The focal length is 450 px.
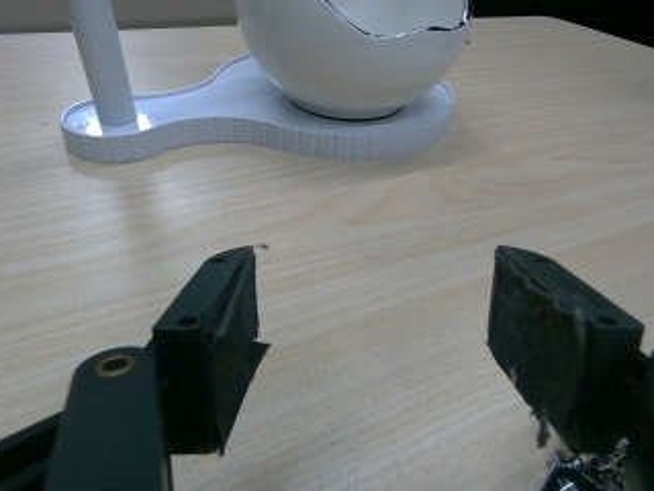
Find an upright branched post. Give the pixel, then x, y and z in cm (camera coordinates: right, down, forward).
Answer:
(101,62), at (-11.6, -9.4, 23.0)

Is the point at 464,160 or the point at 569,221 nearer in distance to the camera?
the point at 569,221

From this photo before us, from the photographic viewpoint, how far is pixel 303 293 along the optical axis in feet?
0.57

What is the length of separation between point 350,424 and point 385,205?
0.12 metres

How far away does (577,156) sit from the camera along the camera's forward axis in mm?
287

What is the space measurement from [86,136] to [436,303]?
7.73 inches

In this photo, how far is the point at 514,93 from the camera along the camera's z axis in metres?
0.38

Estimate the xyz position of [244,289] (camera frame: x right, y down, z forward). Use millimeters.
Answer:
(-17, 9, 90)

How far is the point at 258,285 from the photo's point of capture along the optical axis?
176mm

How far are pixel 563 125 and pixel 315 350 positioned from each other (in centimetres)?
28.1

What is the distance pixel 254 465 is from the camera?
0.400 ft

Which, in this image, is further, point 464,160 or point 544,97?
point 544,97

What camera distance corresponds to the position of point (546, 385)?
77 mm

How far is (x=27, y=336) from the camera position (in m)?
0.15

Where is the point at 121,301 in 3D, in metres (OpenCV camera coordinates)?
(-0.075, 0.021, 0.165)

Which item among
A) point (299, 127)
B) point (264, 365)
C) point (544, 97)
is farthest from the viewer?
point (544, 97)

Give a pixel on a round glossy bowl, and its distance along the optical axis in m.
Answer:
(356, 52), 0.220 m

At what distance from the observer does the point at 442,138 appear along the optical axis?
295mm

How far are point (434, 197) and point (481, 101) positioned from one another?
16.4 cm

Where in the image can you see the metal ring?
[581,471]
